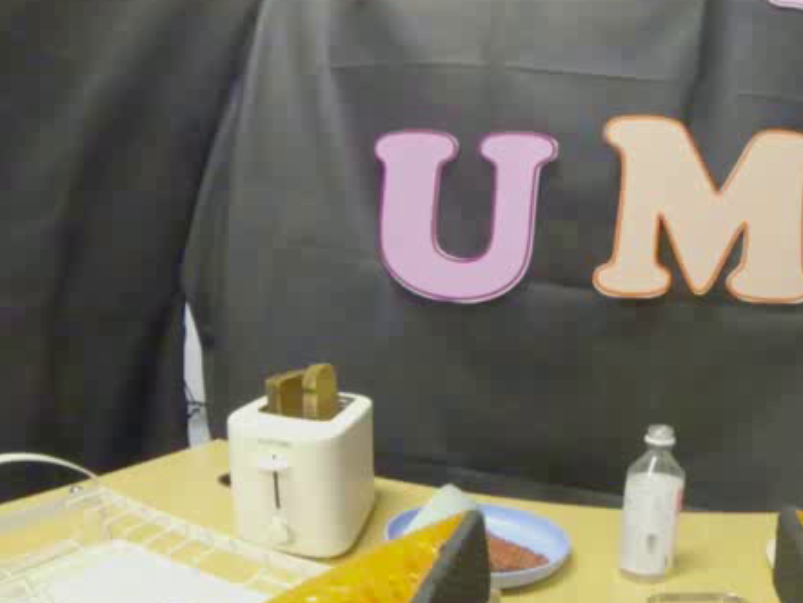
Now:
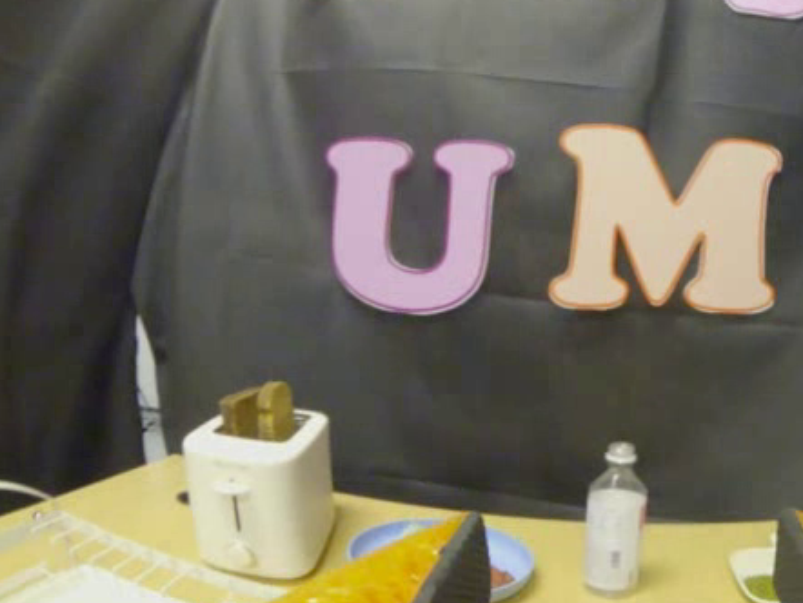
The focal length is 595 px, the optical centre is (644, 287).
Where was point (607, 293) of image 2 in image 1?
[651, 282]
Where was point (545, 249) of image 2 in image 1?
[589, 239]
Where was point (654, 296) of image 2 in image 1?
[697, 286]
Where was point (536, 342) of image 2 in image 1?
[580, 329]
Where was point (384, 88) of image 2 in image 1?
[429, 81]
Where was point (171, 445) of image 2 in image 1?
[215, 429]
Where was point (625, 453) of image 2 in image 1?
[664, 435]
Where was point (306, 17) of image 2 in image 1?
[351, 13]
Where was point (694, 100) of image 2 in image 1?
[736, 92]
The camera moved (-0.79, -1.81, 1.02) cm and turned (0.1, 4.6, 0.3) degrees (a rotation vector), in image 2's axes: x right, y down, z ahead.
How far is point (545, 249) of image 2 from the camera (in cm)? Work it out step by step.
Same point in image 1: (589, 239)
Lens distortion: small
Without the rotation = (589, 239) rotated by (-0.1, -4.6, -0.3) degrees = (540, 240)
Shift in y = 240 − 249 = -9 px, too small to triangulate
Estimated depth ≈ 93.3 cm
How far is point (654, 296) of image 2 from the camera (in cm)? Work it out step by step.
Same point in image 1: (697, 286)
Lens distortion: small
Without the rotation = (697, 286) rotated by (-0.1, -4.6, -0.3) degrees = (649, 287)
Shift in y = 287 − 296 = -9 px, too small to triangulate
Estimated depth ≈ 95.6 cm
